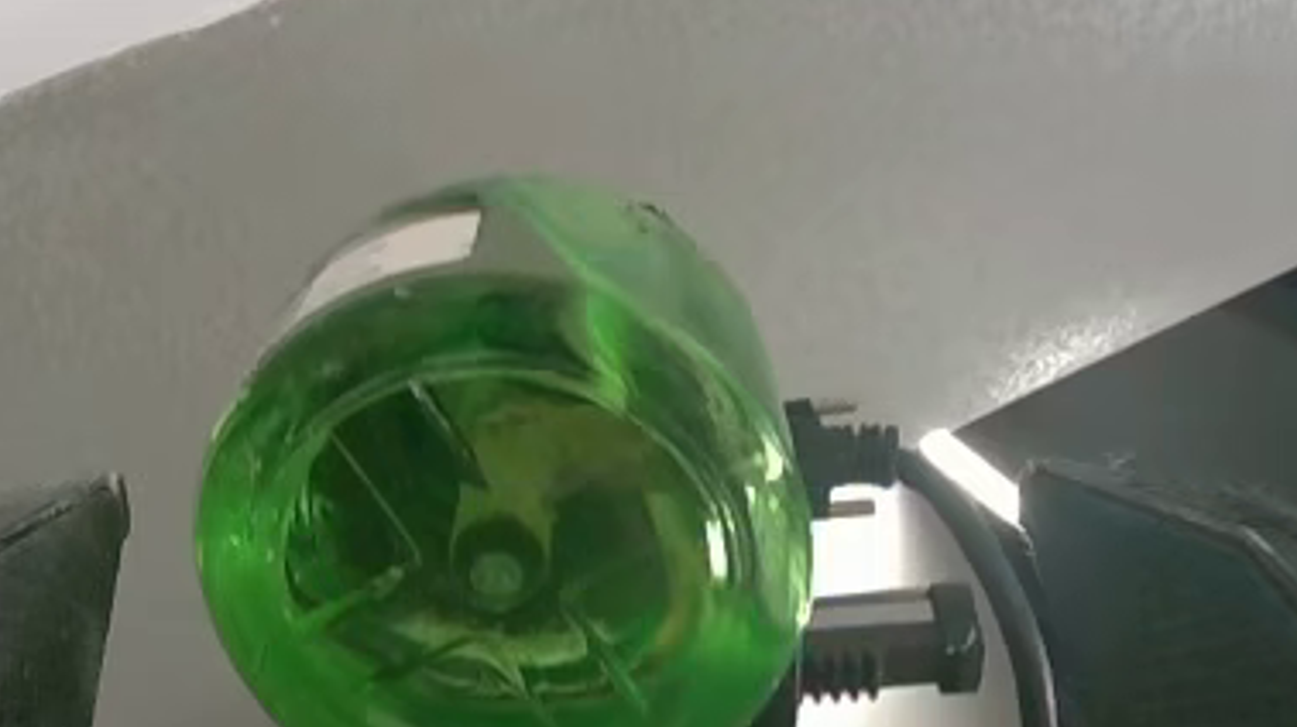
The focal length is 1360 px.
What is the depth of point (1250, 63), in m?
0.742
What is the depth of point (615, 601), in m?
0.103
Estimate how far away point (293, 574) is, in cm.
10.4
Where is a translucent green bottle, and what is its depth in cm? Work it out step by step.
Position in the image: (502, 526)
Endpoints: (203, 585), (783, 428)
Size in pixels = √((783 - 203)² + (585 - 428)²) = 601 px
Real size ≈ 4.6 cm
Depth = focal length · real size / size in pixels = 1360 · 4.6 / 601 = 10.4 cm
